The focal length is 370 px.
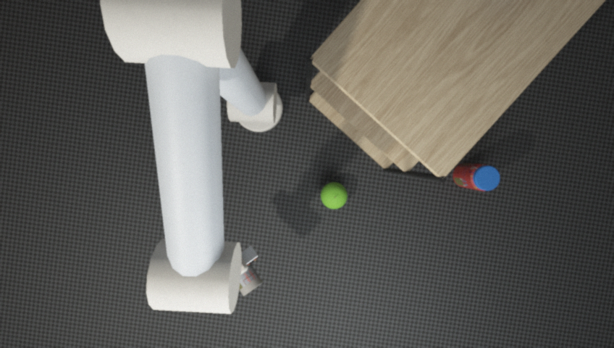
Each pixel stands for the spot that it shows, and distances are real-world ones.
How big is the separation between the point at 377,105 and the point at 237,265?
31.0 centimetres

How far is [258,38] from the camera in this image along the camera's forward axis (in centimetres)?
96.0

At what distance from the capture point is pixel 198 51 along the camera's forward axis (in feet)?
1.08

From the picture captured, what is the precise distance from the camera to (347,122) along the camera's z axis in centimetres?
95.3

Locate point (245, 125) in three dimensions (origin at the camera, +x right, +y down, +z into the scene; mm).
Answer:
(-156, -123, 935)

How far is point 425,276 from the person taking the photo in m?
0.99

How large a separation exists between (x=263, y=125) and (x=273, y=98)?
13.9 cm

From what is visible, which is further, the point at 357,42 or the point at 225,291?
the point at 357,42

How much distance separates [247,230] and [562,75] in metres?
0.92

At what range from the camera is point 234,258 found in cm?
48.5

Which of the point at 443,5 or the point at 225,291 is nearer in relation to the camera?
the point at 225,291

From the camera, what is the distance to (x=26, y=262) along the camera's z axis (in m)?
0.98

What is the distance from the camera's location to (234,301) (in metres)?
0.51

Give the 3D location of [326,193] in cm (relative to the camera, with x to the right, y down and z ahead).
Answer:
(4.8, 4.8, 92.4)

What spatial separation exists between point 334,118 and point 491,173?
1.295 feet

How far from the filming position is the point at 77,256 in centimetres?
98.4

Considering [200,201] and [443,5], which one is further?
[443,5]

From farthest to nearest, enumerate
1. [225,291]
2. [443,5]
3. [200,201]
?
[443,5] → [225,291] → [200,201]

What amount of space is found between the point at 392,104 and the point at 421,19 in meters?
0.13

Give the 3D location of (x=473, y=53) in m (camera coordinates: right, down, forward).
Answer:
(0.249, -0.181, 0.557)

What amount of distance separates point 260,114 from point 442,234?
57.2 centimetres

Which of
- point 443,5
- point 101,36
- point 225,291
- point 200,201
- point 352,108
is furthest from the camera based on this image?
point 101,36

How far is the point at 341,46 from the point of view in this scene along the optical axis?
21.86 inches
